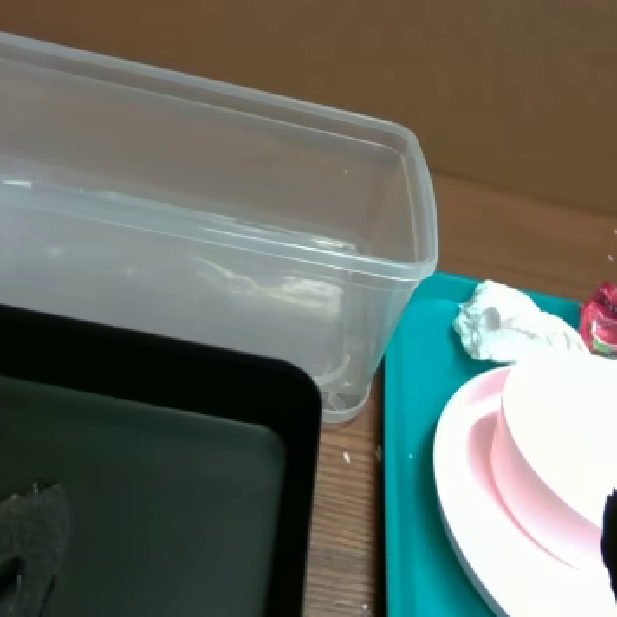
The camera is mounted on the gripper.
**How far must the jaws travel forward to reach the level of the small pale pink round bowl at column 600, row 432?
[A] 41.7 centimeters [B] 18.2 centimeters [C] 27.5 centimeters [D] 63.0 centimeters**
[B] 18.2 centimeters

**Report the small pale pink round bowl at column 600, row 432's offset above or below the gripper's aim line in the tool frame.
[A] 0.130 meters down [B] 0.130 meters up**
[A] 0.130 meters down

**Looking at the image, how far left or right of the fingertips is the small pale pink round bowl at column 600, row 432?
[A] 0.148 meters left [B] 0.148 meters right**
[B] 0.148 meters right

